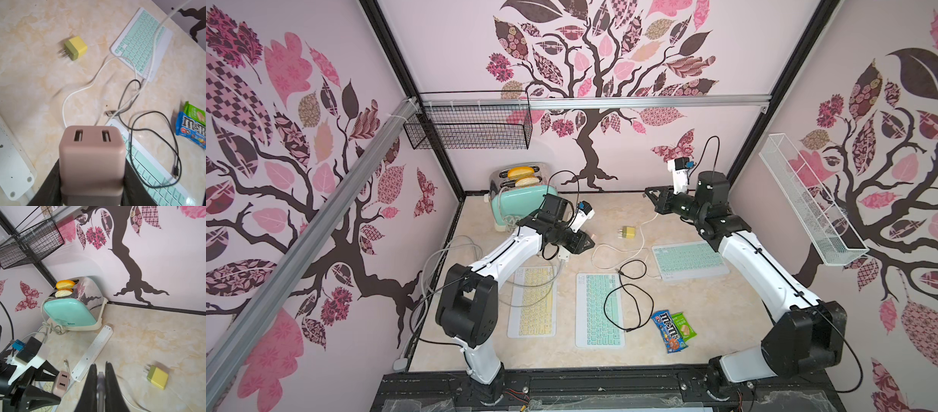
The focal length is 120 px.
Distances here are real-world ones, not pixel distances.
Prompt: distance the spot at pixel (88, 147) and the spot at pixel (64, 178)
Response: 2.4 centimetres

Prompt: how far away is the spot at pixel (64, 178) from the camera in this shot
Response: 6.8 centimetres

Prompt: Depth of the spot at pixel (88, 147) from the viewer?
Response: 6.6 centimetres

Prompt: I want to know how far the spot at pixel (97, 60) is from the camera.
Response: 30.9 centimetres

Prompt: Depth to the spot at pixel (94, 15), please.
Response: 34.6 centimetres

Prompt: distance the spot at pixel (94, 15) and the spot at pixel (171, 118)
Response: 36.5 centimetres

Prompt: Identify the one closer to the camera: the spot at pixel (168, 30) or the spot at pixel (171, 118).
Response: The spot at pixel (171, 118)

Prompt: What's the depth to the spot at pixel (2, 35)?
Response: 23.1 centimetres

